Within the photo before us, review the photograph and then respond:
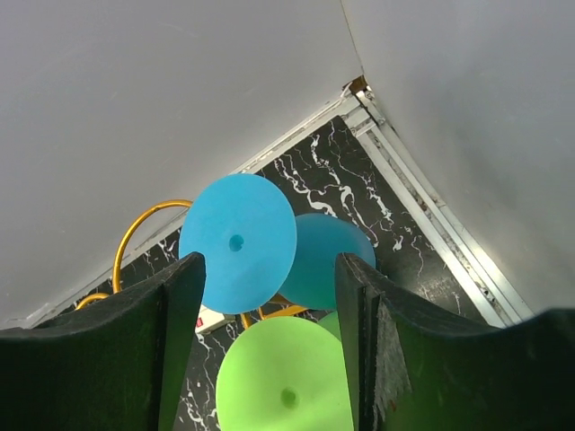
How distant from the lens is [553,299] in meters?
0.289

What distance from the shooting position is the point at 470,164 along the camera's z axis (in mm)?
294

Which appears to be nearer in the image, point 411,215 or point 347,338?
point 347,338

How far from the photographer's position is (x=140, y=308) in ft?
0.277

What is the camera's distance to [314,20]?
445 mm

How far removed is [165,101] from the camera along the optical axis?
0.452 m

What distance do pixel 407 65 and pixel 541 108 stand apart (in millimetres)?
179

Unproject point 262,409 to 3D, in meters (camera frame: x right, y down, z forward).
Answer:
(-0.012, 0.088, 0.162)

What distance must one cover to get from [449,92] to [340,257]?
0.178 metres

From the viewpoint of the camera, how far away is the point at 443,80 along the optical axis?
246mm

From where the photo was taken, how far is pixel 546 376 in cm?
3.7

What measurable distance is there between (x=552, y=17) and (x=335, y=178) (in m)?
0.421

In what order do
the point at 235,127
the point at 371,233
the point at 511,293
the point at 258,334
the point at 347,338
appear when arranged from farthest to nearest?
the point at 235,127
the point at 371,233
the point at 511,293
the point at 258,334
the point at 347,338

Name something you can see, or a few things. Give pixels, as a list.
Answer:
- blue wine glass [238,243]

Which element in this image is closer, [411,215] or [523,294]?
[523,294]

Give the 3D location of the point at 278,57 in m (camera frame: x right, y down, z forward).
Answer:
(-0.014, -0.217, 0.474)

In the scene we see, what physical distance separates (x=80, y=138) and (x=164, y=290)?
1.407 ft

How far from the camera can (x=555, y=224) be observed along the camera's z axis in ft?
0.675
